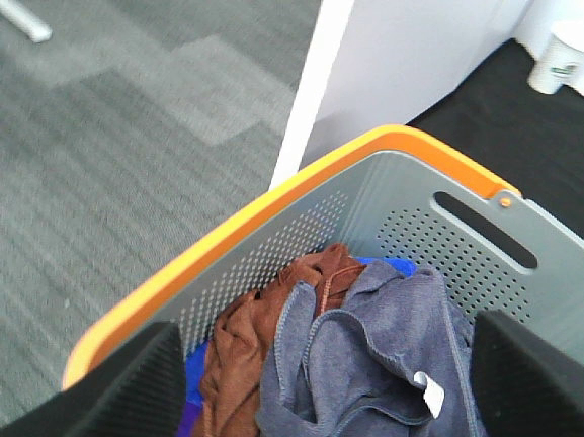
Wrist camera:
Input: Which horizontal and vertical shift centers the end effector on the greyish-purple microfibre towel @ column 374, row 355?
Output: Go 4.3 cm to the right and 15.7 cm down.
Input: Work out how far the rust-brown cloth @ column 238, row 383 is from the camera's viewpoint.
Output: It's roughly 38.6 cm from the lens.
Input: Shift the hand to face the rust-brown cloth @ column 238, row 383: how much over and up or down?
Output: Shift 6.1 cm to the left and 18.2 cm down.
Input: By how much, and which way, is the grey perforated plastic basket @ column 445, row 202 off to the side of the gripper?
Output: Roughly 13.2 cm to the right.
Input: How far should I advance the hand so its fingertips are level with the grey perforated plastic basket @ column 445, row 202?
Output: Close to 37.9 cm.
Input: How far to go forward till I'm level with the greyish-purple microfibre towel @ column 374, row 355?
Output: Estimated 21.5 cm.
